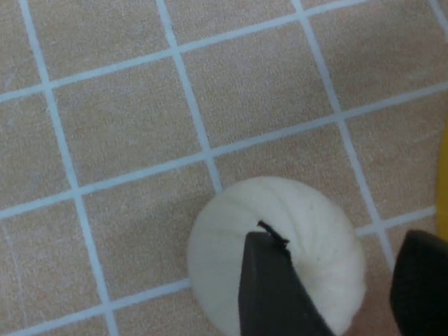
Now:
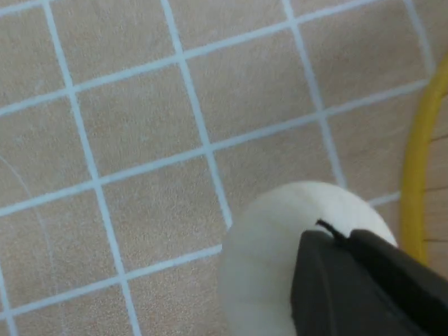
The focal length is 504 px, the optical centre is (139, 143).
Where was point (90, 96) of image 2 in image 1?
[70, 93]
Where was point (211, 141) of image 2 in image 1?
[211, 145]
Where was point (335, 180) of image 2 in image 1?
[359, 191]
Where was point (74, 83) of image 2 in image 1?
[51, 78]
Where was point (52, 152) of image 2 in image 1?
[23, 157]
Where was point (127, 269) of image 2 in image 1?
[112, 297]
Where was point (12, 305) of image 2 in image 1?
out of view
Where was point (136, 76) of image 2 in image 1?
[124, 71]
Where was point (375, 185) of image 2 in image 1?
[405, 198]
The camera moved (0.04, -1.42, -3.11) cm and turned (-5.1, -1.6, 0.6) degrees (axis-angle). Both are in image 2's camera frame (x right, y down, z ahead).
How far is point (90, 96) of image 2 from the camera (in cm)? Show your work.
In image 1: (70, 93)
Lens distortion: small
Without the rotation = (70, 93) rotated by (5.1, 1.6, -0.6) degrees = (83, 48)
Shift in y = 48 - 96 = -48 px
Pixels from centre = 48 - 143 = -95 px
Depth = (focal length · move down - pixels from centre · move ahead) / shift = (504 · (-1.42) - (-95) · (-3.11)) / (-48) = (-715.68 - 295.45) / (-48) = -1011.13 / (-48) = 21.1 cm
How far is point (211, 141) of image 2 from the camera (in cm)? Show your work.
In image 1: (211, 145)
Lens distortion: small
Without the rotation = (211, 145) rotated by (5.1, 1.6, -0.6) degrees = (226, 99)
Shift in y = 99 - 141 = -42 px
Pixels from centre = 99 - 143 = -44 px
Depth = (focal length · move down - pixels from centre · move ahead) / shift = (504 · (-1.42) - (-44) · (-3.11)) / (-42) = (-715.68 - 136.84) / (-42) = -852.52 / (-42) = 20.3 cm
